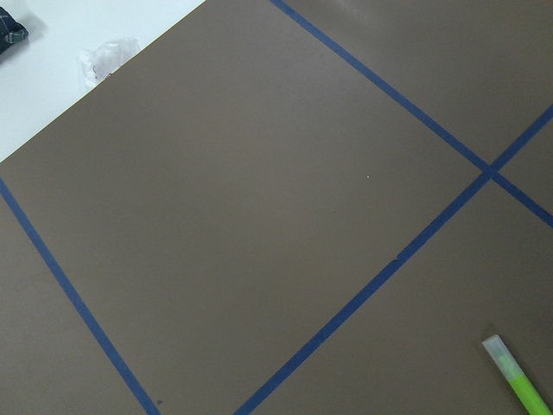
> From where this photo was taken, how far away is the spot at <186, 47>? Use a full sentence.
The distance from the camera to the spot at <186, 47> is 50.4cm.
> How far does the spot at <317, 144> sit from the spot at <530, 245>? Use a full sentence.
The spot at <530, 245> and the spot at <317, 144> sit about 23.4cm from each other.
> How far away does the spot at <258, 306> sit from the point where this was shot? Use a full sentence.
The range from the camera to the spot at <258, 306> is 40.2cm.
